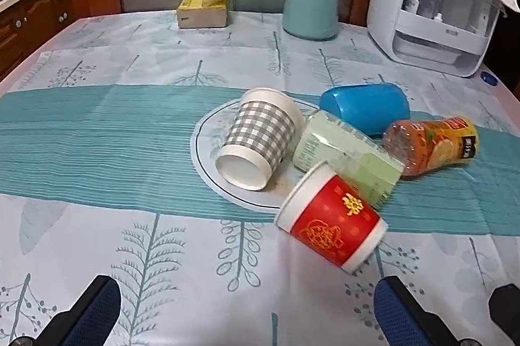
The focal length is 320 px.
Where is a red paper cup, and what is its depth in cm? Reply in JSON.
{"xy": [324, 212], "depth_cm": 23.5}
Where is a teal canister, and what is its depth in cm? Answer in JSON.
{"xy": [310, 10], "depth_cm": 53.0}
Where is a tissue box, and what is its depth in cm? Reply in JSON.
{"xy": [201, 10], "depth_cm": 56.6}
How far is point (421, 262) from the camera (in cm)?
26.8
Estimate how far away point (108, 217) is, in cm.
28.9
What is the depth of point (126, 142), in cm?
35.8
